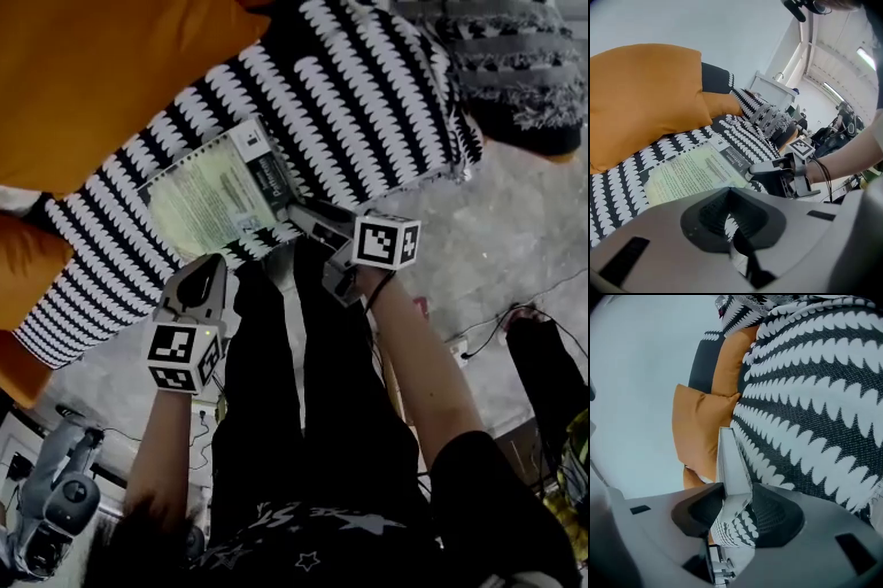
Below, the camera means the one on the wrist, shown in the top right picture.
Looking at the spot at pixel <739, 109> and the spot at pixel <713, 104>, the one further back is the spot at pixel <739, 109>.
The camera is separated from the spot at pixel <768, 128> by 21.9 in.
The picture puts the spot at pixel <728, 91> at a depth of 23.5 in.
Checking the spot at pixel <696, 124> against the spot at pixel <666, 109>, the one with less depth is the spot at pixel <666, 109>.
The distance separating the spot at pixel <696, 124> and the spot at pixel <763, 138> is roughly 15.0 in.
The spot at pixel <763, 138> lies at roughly 20.3 in from the camera.
